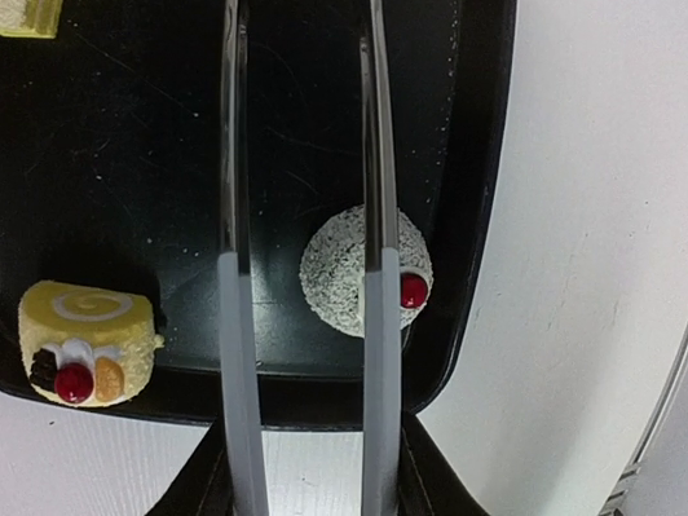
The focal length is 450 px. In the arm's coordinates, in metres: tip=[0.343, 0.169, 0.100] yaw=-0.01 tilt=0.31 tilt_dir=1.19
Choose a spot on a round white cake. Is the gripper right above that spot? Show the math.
Round white cake: at (331, 276)
Spot straight below the gripper: (289, 286)
Offset right in the image ≈ 0.015 m
Offset up in the image ≈ 0.013 m
Image right, in the arm's axes = (cos(yaw), sin(yaw)) = (cos(-0.01), sin(-0.01)) = (1.000, -0.010)
Image up, in the arm's axes = (-sin(yaw), cos(yaw)) = (0.010, 1.000)
Move = offset right * image right + offset up * image up = 0.015 * (1.000, -0.010) + 0.013 * (0.010, 1.000) = (0.015, 0.013) m
Target = tip + move = (0.343, 0.169) + (0.015, 0.013) = (0.358, 0.182) m
Distance to move = sqrt(0.015^2 + 0.013^2) = 0.01985 m
Lined up (within 0.02 m)? 0.01985 < 0.02, so yes
